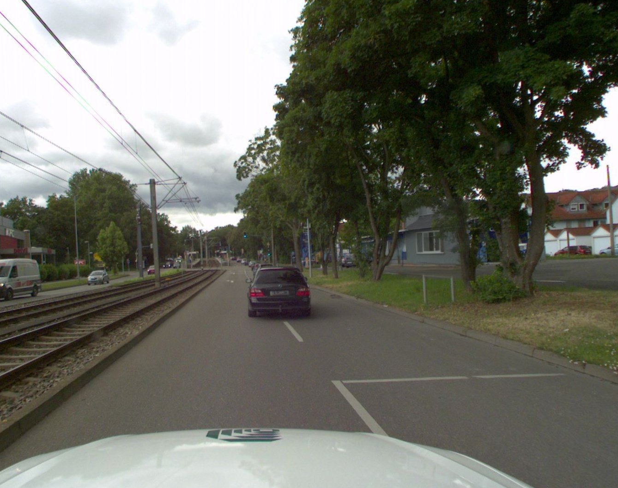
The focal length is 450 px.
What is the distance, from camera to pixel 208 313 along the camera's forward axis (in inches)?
536

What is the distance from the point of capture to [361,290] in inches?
718

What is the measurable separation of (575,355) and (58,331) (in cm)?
992

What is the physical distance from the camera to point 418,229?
13.1 meters

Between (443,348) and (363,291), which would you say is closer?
(443,348)

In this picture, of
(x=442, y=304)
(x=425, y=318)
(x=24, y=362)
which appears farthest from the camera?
(x=442, y=304)

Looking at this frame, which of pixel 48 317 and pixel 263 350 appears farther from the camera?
pixel 48 317

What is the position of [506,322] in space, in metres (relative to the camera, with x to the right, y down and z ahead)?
(3.75, 1.53, 9.45)

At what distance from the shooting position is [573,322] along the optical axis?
28.6 ft

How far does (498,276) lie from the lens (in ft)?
39.7

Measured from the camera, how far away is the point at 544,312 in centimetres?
984

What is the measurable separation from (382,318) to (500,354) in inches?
196

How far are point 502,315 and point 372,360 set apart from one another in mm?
4456

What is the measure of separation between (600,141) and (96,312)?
14.9 m

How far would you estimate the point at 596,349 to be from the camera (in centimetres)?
691

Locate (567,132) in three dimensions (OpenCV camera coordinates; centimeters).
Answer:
(674, -291, 1339)

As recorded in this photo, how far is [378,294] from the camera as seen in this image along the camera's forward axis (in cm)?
1647

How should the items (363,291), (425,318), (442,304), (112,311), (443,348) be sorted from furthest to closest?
(363,291) > (112,311) > (442,304) > (425,318) > (443,348)

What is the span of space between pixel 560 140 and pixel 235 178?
117ft

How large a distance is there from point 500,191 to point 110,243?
74.2 meters

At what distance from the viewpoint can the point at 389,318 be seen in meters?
12.2

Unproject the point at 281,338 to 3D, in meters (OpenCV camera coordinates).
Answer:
(-0.60, 1.90, 9.04)

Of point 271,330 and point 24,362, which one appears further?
point 271,330
